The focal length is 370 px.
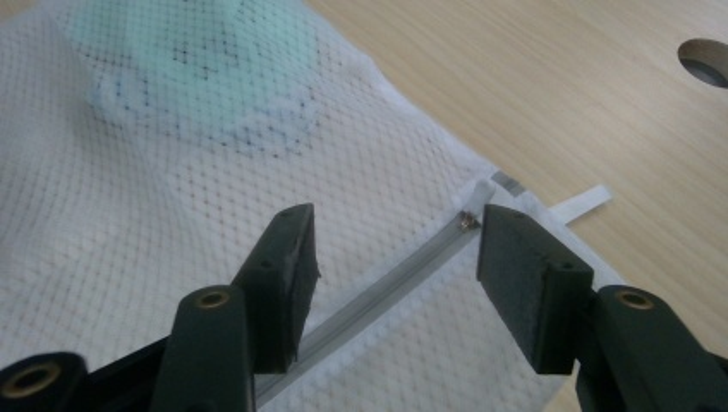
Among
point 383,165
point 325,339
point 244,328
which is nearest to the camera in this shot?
point 244,328

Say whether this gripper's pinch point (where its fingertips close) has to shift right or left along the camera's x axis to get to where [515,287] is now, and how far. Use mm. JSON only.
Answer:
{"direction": "right", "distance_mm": 26}

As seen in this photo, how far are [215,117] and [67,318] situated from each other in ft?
0.405

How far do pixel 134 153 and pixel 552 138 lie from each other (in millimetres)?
247

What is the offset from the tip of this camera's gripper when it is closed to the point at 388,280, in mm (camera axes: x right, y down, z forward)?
(4, 30, 69)

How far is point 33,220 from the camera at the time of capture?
19.7 centimetres

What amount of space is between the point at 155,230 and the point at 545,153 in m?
0.223

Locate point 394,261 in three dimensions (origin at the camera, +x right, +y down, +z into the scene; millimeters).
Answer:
(15, 28, 187)

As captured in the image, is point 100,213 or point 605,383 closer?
point 605,383

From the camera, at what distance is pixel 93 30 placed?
24.1 cm

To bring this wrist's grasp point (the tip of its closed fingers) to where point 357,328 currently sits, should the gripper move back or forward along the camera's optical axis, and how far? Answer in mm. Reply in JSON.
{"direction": "forward", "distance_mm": 58}

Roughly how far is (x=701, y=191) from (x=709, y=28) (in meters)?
0.153

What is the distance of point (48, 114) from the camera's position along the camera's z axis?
230mm

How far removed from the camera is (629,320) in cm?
6.1

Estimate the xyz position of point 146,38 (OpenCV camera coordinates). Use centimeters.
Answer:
(-13.5, -10.4, 23.1)

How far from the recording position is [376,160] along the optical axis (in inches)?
8.46

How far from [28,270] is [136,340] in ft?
0.239

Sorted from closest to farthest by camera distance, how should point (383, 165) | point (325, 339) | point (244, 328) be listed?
point (244, 328) < point (325, 339) < point (383, 165)

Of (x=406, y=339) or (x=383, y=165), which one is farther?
(x=383, y=165)

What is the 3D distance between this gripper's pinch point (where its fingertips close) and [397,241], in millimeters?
81

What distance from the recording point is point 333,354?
0.541 ft

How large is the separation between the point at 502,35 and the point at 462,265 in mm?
182

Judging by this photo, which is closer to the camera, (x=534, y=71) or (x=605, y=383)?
(x=605, y=383)

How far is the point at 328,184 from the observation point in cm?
20.7

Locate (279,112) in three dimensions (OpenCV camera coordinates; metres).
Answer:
(-0.049, -0.054, 0.218)

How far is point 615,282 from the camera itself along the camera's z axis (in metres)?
0.184

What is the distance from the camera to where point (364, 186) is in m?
0.207
